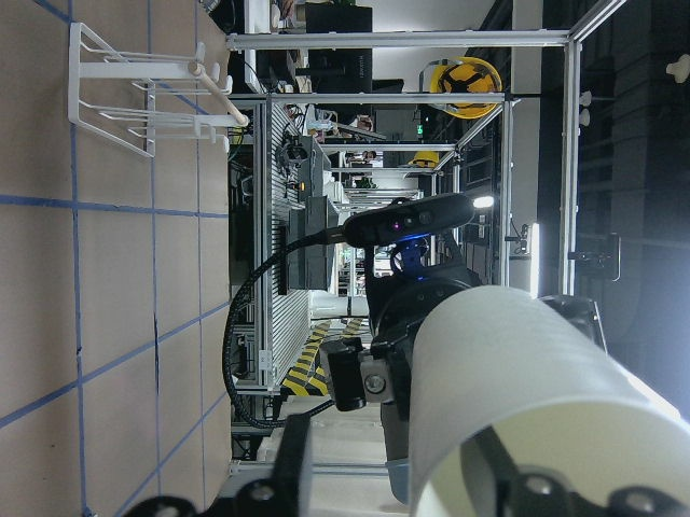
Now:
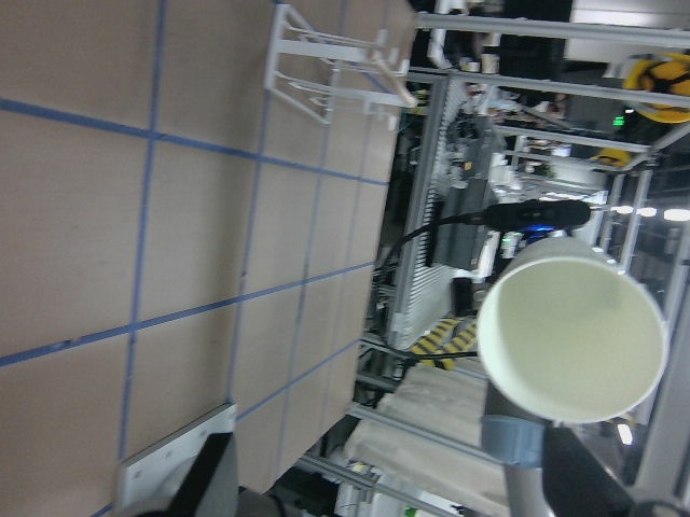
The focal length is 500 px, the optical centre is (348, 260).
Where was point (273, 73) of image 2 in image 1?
[77, 103]
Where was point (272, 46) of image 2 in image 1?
[70, 71]
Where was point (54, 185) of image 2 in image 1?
out of view
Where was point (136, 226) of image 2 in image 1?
out of view
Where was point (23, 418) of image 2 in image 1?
out of view
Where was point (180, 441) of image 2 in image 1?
out of view
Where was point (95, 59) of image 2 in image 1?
out of view
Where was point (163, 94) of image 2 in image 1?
out of view
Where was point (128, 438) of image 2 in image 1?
out of view
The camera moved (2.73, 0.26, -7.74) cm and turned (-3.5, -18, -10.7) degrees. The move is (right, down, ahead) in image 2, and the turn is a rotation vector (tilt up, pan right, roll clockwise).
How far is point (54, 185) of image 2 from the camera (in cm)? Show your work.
Match in image 1: out of view, so can't triangulate
Estimated depth ≈ 55.8 cm
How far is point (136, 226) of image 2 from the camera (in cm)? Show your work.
Match in image 1: out of view, so can't triangulate
Estimated depth ≈ 68.1 cm
